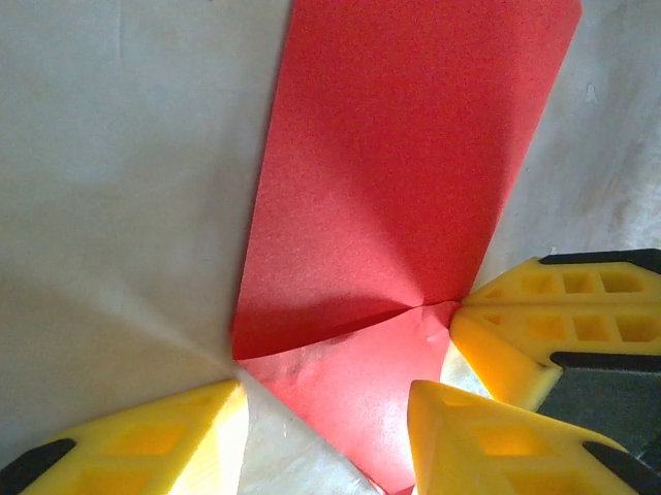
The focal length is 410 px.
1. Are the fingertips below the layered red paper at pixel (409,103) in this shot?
yes
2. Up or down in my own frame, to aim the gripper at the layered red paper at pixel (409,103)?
up
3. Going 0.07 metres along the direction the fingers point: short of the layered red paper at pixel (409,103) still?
no
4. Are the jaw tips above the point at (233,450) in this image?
yes
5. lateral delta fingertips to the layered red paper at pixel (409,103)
right: 0.7 inches
